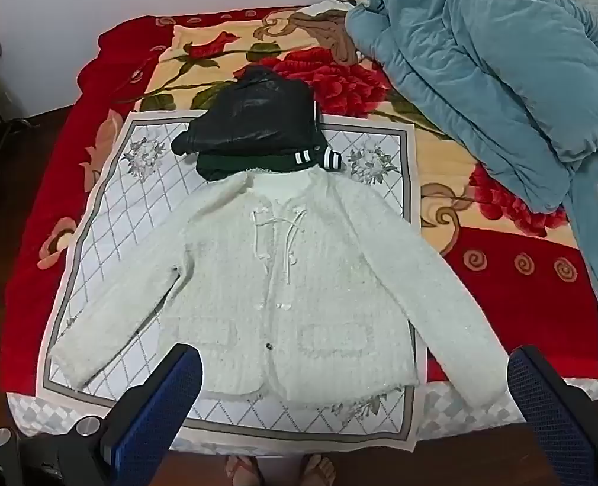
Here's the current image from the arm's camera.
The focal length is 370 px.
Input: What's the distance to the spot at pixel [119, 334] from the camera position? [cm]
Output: Around 68.4 cm.
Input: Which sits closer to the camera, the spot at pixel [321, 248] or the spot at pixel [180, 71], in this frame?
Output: The spot at pixel [321, 248].
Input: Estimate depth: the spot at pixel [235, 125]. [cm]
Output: Around 78.9 cm.
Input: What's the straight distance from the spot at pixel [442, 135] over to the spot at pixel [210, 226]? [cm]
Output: Around 63.9 cm.
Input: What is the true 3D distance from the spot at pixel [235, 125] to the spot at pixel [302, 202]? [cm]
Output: Around 23.4 cm.
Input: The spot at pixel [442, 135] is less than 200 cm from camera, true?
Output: Yes.
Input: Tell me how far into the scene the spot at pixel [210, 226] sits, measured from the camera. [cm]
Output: Around 79.3 cm.
